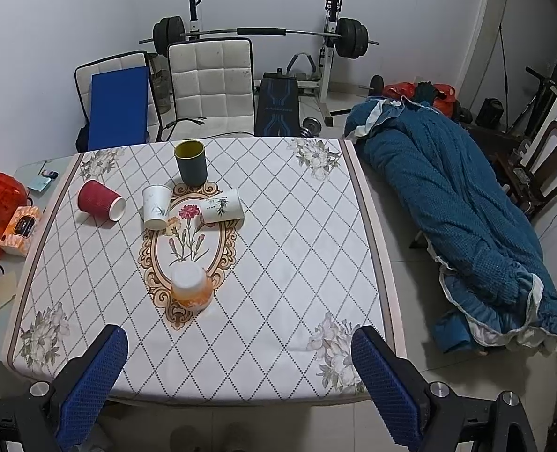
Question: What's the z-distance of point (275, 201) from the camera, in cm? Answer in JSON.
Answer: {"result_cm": 69.8}

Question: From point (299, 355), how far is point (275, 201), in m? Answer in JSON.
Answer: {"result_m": 0.363}

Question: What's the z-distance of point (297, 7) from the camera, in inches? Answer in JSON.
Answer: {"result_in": 70.8}

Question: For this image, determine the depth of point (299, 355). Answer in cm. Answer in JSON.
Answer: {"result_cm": 49.0}

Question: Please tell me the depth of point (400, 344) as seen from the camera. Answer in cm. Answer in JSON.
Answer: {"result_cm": 51.3}

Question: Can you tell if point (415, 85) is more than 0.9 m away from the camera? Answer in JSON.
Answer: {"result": true}

